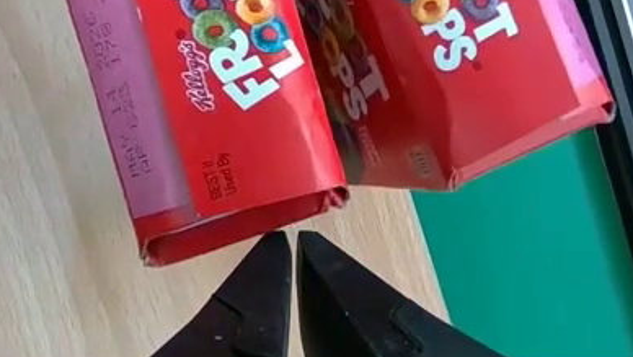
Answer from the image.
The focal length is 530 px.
Along the viewing direction, how far away is the spot at (578, 321)? 30.6 cm
Checking: how far is the spot at (539, 263) from my camera right now? 30.0 cm
the depth at the spot at (410, 224)? 23.3 cm
which one closer to camera, the spot at (214, 185) or the spot at (426, 274)? the spot at (214, 185)
Let me know the depth of the spot at (178, 118). 8.9 cm
